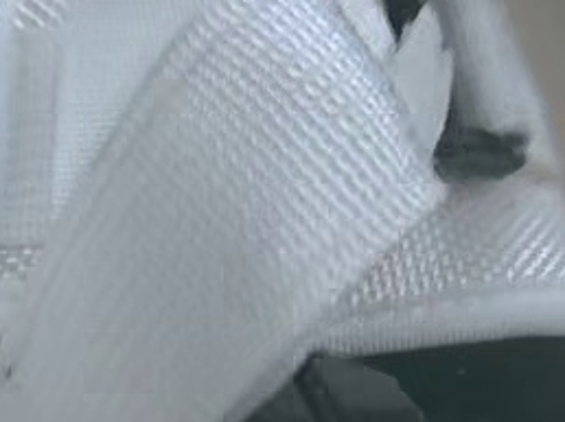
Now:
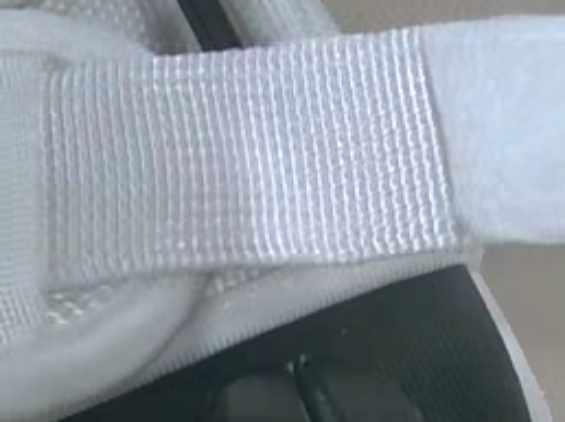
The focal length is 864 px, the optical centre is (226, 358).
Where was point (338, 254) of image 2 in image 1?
moved
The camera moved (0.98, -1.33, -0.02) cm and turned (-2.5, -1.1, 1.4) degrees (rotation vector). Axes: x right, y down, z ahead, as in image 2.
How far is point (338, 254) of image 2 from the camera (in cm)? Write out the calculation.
Same point in image 1: it moved, so can't triangulate
Depth by eye ≈ 8.4 cm
